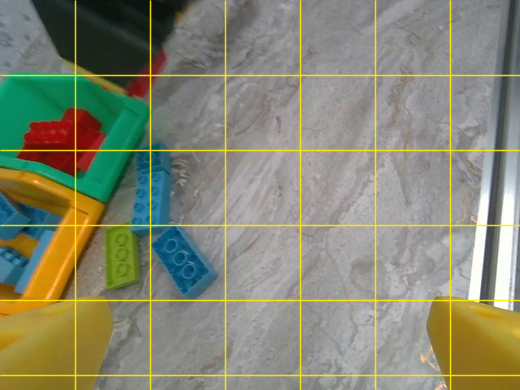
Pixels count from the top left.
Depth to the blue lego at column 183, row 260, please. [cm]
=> about 28.9 centimetres
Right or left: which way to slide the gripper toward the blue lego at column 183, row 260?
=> left
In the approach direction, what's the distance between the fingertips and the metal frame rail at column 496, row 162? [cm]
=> about 19.4 centimetres
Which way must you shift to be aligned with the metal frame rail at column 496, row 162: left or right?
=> right
